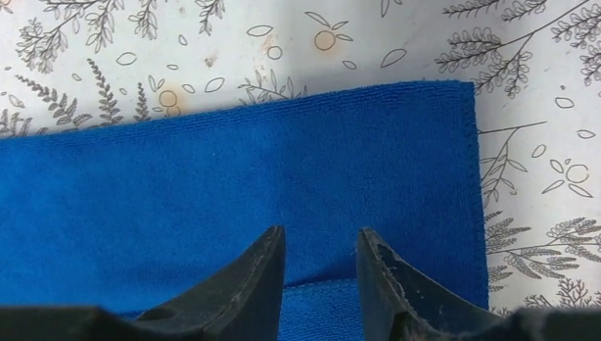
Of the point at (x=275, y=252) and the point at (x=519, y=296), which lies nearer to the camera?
point at (x=275, y=252)

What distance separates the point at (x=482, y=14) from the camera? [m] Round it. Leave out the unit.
0.16

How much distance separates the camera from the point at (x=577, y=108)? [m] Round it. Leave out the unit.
0.16

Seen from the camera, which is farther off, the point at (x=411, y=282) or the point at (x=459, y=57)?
point at (x=459, y=57)

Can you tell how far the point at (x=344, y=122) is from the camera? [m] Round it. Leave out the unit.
0.18

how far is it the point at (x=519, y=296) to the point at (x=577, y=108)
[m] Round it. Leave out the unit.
0.08

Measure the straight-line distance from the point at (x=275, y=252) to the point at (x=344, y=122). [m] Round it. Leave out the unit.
0.08

